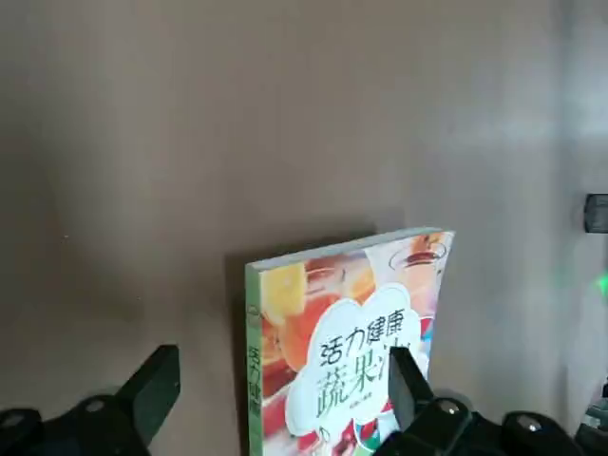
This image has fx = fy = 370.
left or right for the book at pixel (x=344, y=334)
right
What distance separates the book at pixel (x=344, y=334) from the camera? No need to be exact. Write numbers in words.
twenty-three centimetres
